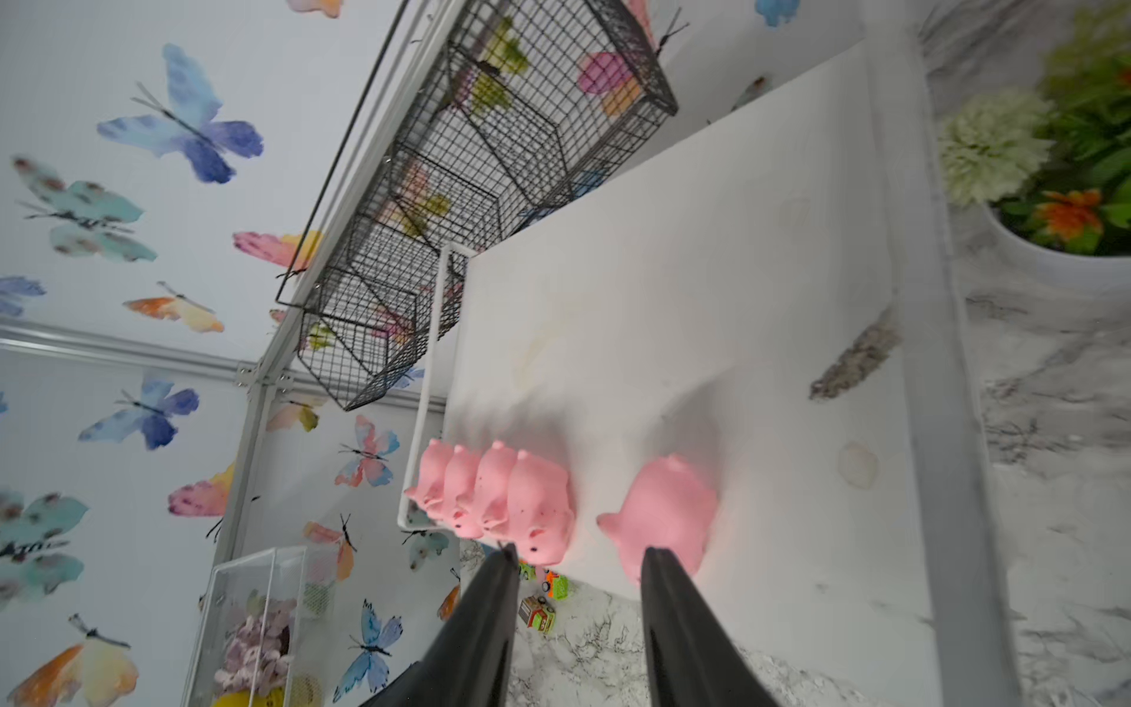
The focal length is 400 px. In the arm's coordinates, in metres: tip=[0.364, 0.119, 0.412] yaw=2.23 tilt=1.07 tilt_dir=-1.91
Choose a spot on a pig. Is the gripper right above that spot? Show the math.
Pig: at (669, 506)
Where the gripper would land: (714, 557)
Offset right in the image ≈ -0.003 m
Offset up in the image ≈ 0.016 m
Image right, in the arm's axes = (cos(yaw), sin(yaw)) = (cos(2.23), sin(2.23)) = (-0.612, 0.790)
Image up, in the arm's axes = (-sin(yaw), cos(yaw)) = (-0.790, -0.612)
Move = offset right · image right + offset up · image up = -0.003 · (-0.612, 0.790) + 0.016 · (-0.790, -0.612) = (-0.011, -0.012) m
New position = tip + move = (0.364, 0.119) + (-0.011, -0.012) = (0.353, 0.107) m
Distance to move = √((-0.011)² + (-0.012)²) = 0.016 m
Lined up (within 0.02 m)? 0.016 < 0.02, so yes
